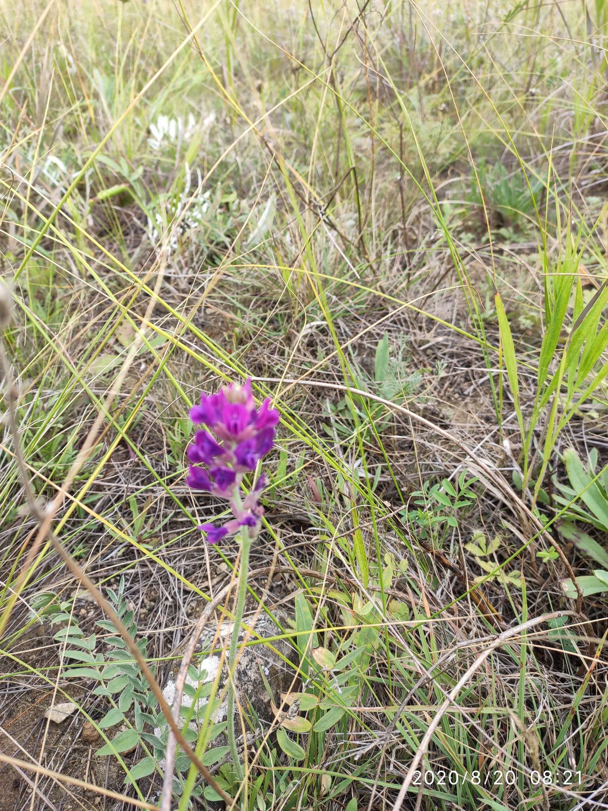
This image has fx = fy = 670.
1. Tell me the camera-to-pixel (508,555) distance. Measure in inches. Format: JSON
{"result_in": 16.7}
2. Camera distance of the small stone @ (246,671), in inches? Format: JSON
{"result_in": 14.4}
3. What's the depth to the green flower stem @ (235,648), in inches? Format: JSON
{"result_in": 10.8}
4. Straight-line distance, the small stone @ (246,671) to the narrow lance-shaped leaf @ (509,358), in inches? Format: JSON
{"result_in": 9.4}
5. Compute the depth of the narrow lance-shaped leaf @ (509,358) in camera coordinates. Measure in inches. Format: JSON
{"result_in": 16.2}
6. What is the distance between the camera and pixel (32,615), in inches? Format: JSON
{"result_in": 15.1}
